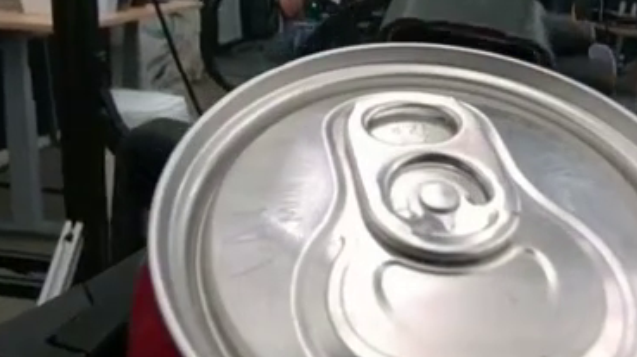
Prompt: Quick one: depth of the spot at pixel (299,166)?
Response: 6.8cm

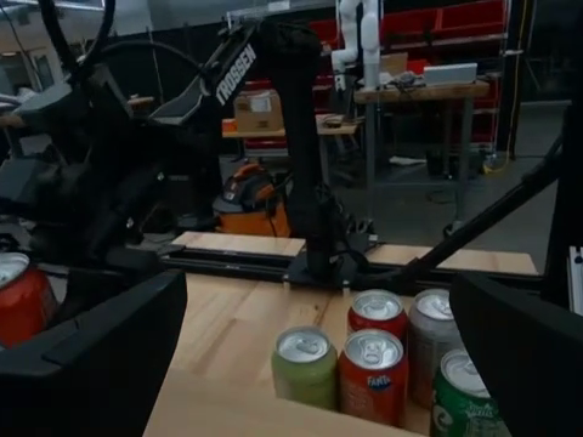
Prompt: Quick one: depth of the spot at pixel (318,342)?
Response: 38.1cm

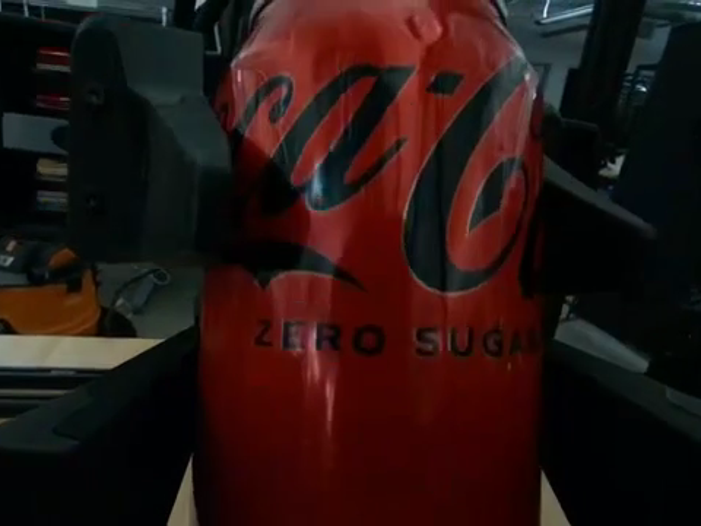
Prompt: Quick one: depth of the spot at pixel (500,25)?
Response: 8.3cm

